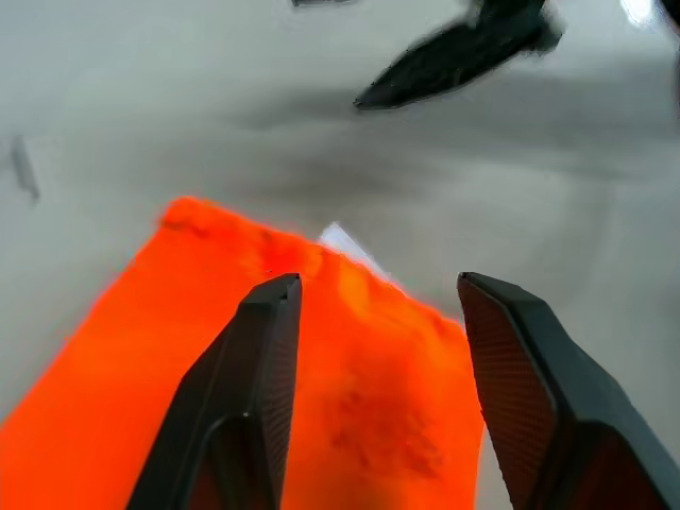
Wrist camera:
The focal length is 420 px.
Find the depth of the spot at pixel (599, 241). Tell me briefly.
Maybe 0.18 meters.
Distance of the spot at pixel (363, 313) from the lens? Tell me briefly.
Roughly 0.14 meters from the viewpoint.
Need to know how much deeper the spot at pixel (424, 479) is than the spot at pixel (262, 377). Tell me briefly.
About 0.04 meters further away.
If I drew a straight line from the spot at pixel (493, 50) to the spot at pixel (262, 377), how long would it be? Tell me briefly.
Best guess: 0.18 meters.
Estimate, in the real 3D scene, the distance from the spot at pixel (289, 239) to the spot at pixel (176, 230). Tell me briefly.
roughly 0.05 meters
what depth is the spot at pixel (493, 50) at
Tell me briefly.
Around 0.18 meters.
Work out how far the spot at pixel (176, 230) is from the camera's viewpoint. Tell me briefly.
0.17 meters from the camera.
Quick check: how far is the spot at pixel (363, 313) from the spot at pixel (424, 479)? Tell me briefly.
roughly 0.05 meters
